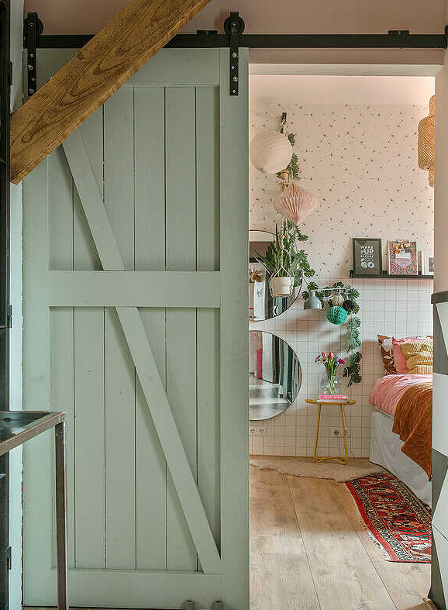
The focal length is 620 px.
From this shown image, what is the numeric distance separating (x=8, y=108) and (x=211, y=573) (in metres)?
2.00

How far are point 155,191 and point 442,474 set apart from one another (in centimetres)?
164

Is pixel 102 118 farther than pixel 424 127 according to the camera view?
No

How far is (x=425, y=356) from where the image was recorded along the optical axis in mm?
5107

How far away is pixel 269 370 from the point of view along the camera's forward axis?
18.1 feet

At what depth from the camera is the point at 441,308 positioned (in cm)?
252

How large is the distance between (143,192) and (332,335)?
327 cm

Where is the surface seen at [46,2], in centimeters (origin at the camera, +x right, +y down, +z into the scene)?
(-73, -125, 263)

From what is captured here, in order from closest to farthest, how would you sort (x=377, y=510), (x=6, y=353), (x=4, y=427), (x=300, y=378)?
1. (x=4, y=427)
2. (x=6, y=353)
3. (x=377, y=510)
4. (x=300, y=378)

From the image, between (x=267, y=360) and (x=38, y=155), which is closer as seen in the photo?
(x=38, y=155)

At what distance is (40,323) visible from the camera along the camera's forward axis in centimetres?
257

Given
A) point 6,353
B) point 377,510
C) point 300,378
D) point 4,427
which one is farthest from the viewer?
point 300,378

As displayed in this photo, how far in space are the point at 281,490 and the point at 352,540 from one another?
42.7 inches

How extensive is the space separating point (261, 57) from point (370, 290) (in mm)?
3236

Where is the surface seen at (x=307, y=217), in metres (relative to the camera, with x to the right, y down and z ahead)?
(0.74, -0.78, 5.59)

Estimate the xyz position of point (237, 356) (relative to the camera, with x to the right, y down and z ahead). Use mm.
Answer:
(56, 210, 2534)

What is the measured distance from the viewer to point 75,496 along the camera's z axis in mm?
2559

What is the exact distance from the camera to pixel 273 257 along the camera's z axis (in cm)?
550

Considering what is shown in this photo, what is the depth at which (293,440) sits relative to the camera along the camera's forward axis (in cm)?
546

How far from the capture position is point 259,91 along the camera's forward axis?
5299 millimetres

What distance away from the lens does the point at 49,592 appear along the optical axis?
250 cm

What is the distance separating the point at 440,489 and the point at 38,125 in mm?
2129

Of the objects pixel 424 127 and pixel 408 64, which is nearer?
pixel 408 64
